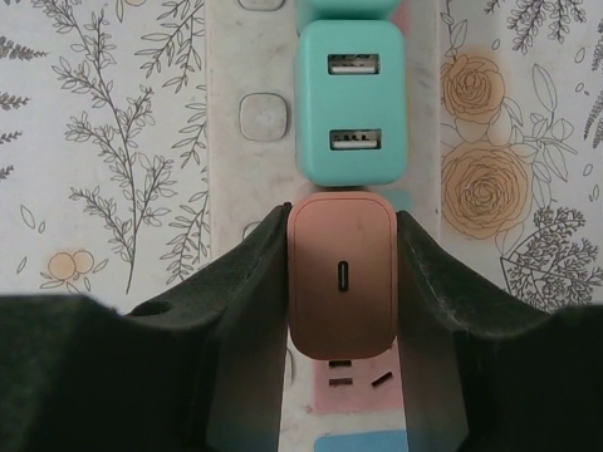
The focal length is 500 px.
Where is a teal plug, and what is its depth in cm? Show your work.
Pixel: (351, 62)
Opposite edges: (349, 21), (353, 184)
Size in pixels = √((353 - 349)² + (184 - 21)²) = 163 px
Real size ≈ 3.9 cm
Distance from the camera = focal length · real size / size in pixels = 500 · 3.9 / 163 = 12.0 cm
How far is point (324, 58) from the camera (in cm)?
11.6
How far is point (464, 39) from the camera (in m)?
0.20
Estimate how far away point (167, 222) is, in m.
0.19
